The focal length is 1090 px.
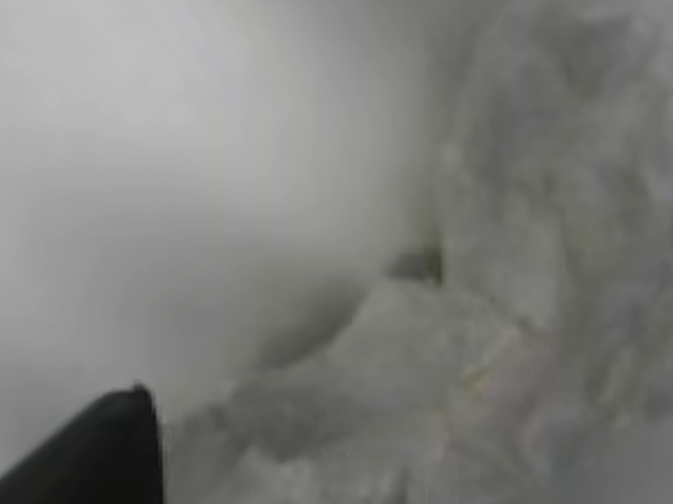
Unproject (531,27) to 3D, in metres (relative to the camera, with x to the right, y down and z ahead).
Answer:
(0.024, -0.028, 0.135)

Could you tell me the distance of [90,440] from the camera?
4.23 inches

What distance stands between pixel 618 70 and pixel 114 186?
6.5 cm

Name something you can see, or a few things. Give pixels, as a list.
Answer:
- wad [549,284]

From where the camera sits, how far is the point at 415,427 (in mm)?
132

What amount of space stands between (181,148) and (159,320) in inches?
0.90

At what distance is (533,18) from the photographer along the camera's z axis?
135 millimetres

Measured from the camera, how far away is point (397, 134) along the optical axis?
14.0 centimetres

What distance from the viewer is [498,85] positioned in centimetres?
13.5

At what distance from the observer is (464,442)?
0.13 m

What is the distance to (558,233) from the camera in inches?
5.23

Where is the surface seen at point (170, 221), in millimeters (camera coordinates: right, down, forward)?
(-21, -4, 142)

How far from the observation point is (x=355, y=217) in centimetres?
14.3
